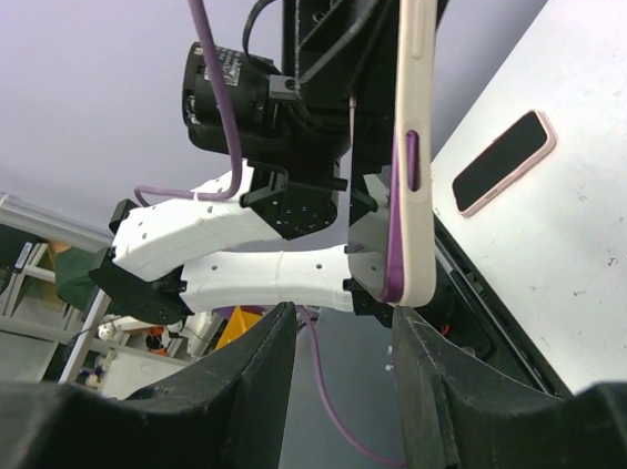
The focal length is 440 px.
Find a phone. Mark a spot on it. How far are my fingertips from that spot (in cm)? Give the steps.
Where the fingertips would meet: at (344, 313), depth ≈ 14.9 cm
Phone: at (528, 140), depth ≈ 52.9 cm
Forward = object depth − fingertip depth = 52.9 − 14.9 = 38.0 cm
Right of the fingertips ≈ 21.7 cm
Down from the fingertips ≈ -16.2 cm
Total distance = √(forward² + right² + down²) = √(38.0² + 21.7² + (-16.2)²) = 46.7 cm
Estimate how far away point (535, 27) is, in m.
0.610
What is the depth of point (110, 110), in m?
0.605
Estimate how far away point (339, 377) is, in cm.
72.0
